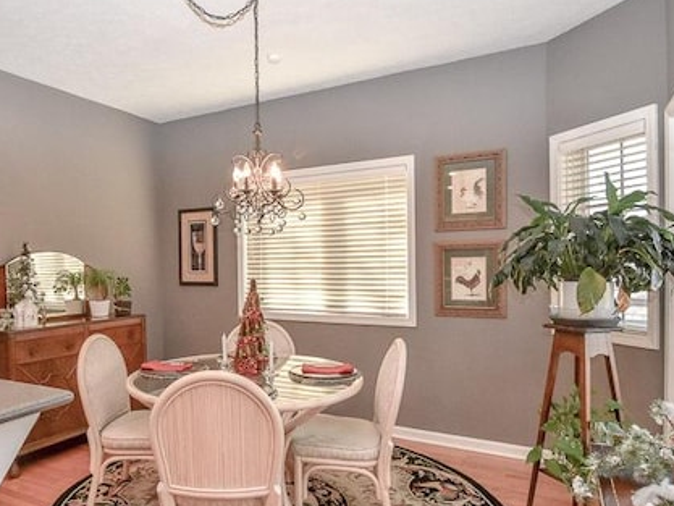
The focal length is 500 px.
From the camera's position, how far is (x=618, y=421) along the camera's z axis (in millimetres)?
2433

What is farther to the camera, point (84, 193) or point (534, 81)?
point (84, 193)

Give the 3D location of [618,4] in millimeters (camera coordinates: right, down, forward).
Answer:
(1580, -1409, 3008)

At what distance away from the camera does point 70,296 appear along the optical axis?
3980 mm

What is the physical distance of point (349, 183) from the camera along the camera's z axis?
164 inches

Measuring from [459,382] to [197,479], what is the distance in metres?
2.37

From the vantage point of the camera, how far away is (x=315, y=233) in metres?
4.35

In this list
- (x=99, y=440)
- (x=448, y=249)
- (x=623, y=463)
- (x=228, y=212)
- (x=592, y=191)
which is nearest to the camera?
(x=623, y=463)

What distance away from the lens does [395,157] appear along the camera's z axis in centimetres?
399

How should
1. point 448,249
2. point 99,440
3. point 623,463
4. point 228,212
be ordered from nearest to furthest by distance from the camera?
point 623,463 → point 99,440 → point 448,249 → point 228,212

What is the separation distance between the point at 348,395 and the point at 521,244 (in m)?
1.13

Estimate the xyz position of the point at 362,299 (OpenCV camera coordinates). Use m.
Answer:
(0.20, 0.38, 4.14)

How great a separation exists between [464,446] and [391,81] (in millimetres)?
2815

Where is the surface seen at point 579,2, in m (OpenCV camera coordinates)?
(1.36, -1.42, 3.00)

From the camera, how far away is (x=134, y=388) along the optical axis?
2332 millimetres

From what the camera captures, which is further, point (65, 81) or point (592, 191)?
point (65, 81)

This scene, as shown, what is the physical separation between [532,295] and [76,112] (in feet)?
12.8

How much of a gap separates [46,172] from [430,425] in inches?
143

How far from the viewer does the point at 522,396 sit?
360 cm

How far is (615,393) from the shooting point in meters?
2.59

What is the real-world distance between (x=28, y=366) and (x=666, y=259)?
3.77 m

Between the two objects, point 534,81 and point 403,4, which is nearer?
point 403,4

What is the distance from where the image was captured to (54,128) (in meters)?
3.97
